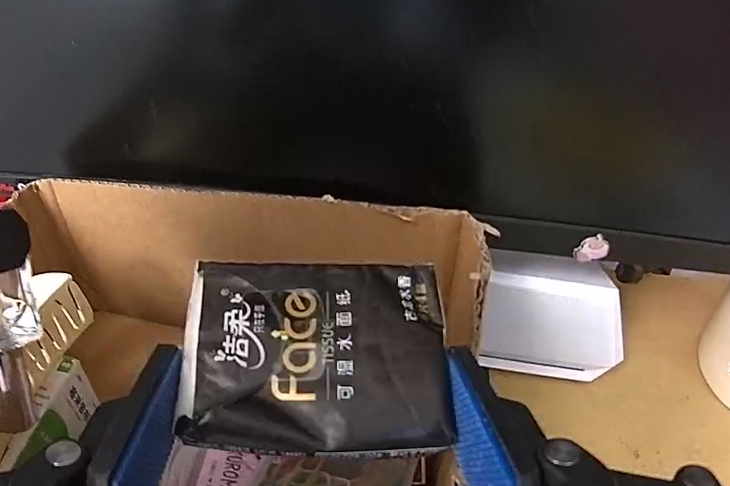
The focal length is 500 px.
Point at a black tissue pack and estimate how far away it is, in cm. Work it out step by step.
Position in the image: (303, 359)
Opposite edges: (184, 358), (445, 361)
Size in pixels = sqrt((445 - 184)**2 + (361 - 358)**2) = 261 px
Actual size ~ 6.1 cm
Distance from the camera = focal length * actual size / size in pixels = 500 * 6.1 / 261 = 11.7 cm
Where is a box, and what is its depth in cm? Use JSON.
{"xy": [133, 243], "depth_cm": 25.5}
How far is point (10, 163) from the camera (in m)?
0.262
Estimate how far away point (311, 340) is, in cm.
11.3
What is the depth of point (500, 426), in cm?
8.1
